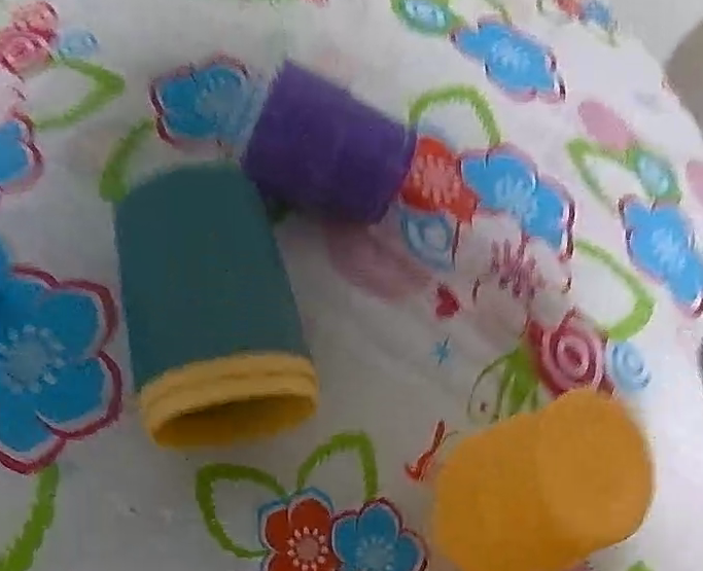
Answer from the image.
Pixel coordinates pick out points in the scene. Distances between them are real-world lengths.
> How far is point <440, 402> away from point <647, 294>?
They're about 0.163 meters apart.
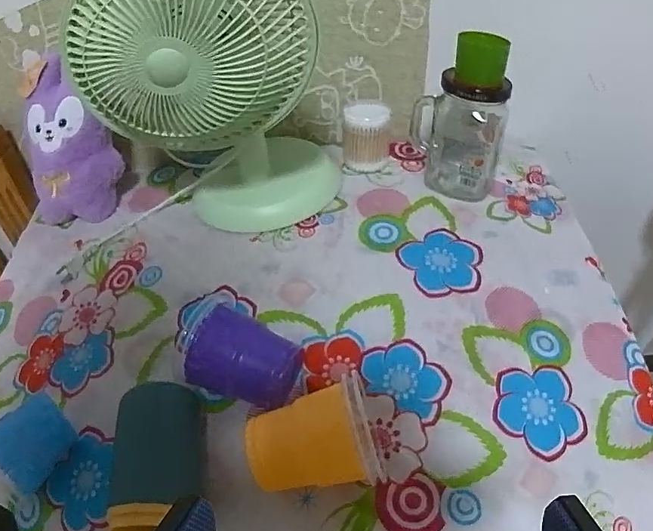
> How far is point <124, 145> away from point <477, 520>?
They're about 0.607 meters apart.
